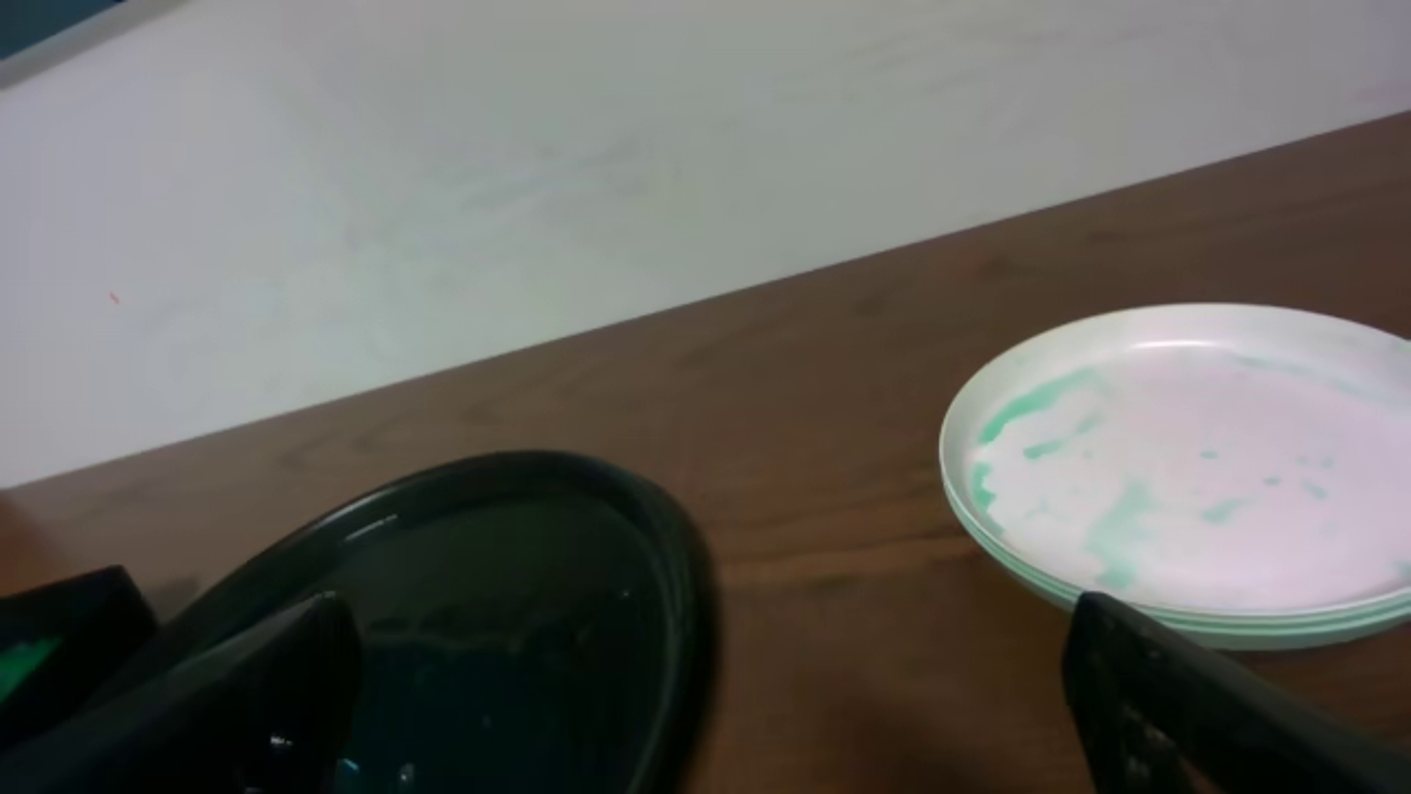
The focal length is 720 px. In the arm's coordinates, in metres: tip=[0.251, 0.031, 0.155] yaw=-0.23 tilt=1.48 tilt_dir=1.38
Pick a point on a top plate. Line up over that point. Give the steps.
Top plate: pixel (1191, 473)
Spot straight below the gripper: below the image
Error right in the image: about 0.152 m
Error up in the image: about 0.170 m
Image right, in the arm's axes = (cos(yaw), sin(yaw)) = (cos(-0.23), sin(-0.23)) = (0.974, -0.228)
Image up, in the arm's axes = (-sin(yaw), cos(yaw)) = (0.228, 0.974)
Move = error right * image right + error up * image up = 0.152 * (0.974, -0.228) + 0.170 * (0.228, 0.974) = (0.187, 0.131) m
Goal = tip + move = (0.251, 0.031) + (0.187, 0.131) = (0.438, 0.162) m
Distance to move = sqrt(0.187^2 + 0.131^2) = 0.228 m
Lined up already (within 0.02 m)? 0.228 >= 0.02, so no
